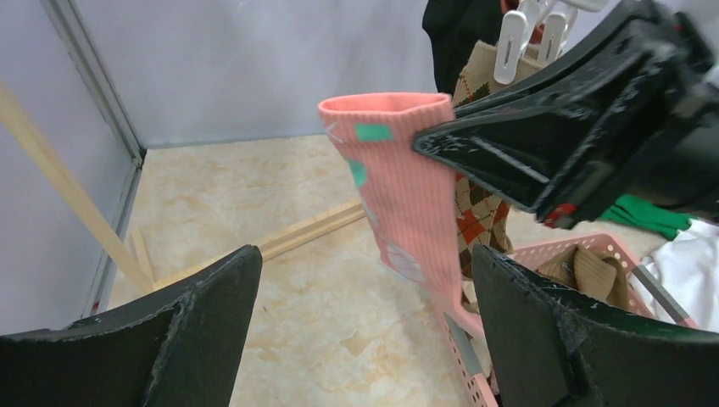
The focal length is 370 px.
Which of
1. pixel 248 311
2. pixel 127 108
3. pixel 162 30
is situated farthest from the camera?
pixel 127 108

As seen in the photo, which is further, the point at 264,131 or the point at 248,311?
the point at 264,131

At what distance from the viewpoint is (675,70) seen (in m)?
0.137

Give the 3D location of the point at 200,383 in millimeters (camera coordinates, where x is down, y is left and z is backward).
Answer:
(46, 43, -94)

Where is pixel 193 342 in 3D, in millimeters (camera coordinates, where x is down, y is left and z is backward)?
(34, 42, -90)

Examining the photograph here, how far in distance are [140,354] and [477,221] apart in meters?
0.315

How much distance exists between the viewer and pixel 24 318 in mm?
430

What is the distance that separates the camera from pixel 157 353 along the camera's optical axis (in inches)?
2.93

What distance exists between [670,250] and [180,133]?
92.4 cm

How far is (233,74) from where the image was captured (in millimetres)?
688

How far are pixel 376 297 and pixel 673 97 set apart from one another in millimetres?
449

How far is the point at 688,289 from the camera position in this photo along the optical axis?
1.778 ft

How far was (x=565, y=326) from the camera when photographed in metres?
0.079

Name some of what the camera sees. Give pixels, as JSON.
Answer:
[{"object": "argyle sock", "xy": [479, 229]}]

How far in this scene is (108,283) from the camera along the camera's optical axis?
0.543 meters

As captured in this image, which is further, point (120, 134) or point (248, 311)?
point (120, 134)

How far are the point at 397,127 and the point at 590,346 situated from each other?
6.44 inches

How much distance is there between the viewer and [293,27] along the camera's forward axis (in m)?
0.652
